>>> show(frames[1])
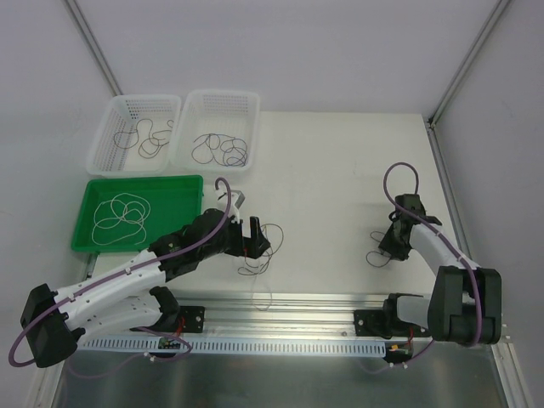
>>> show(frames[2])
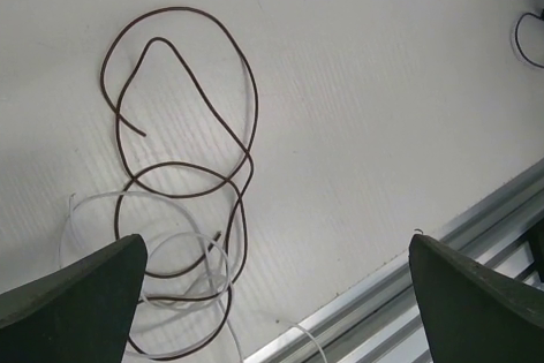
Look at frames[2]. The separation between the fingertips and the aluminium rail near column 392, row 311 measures 0.223 m.
